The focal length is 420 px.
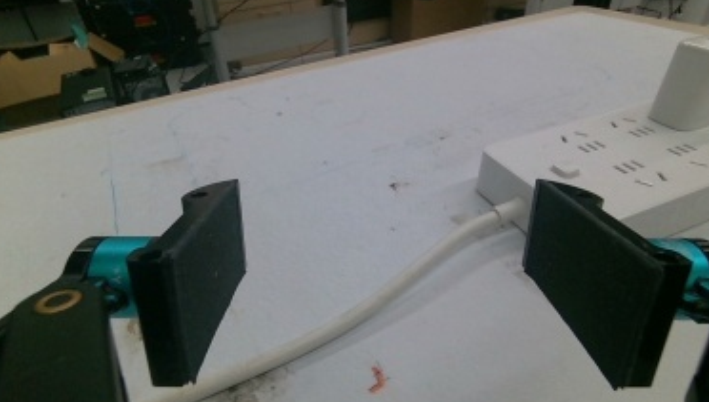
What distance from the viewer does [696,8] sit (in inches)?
71.41

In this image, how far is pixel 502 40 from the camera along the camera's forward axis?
1.704ft

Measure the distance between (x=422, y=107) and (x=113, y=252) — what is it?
0.330m

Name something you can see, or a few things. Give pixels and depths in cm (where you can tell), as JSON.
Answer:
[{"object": "strip", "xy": [633, 159], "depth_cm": 23.5}, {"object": "cord", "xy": [374, 307]}]

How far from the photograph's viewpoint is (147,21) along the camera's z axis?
2355mm

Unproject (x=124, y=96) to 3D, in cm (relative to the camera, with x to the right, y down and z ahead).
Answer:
(-82.7, -37.7, 147.1)

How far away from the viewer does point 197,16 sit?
2.440m

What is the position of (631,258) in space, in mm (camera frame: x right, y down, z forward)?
(49, 10, 73)

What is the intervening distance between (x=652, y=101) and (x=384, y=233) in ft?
0.724

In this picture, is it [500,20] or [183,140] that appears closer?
[183,140]

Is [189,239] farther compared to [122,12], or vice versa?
[122,12]

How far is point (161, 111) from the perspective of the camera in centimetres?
39.9

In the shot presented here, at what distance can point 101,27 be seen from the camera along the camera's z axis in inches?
90.13

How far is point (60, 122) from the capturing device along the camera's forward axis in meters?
0.395

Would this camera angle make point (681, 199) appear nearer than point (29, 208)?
Yes

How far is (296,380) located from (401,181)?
15.1 cm

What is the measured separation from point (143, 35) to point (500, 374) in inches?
108.81

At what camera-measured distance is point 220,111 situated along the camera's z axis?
391 mm
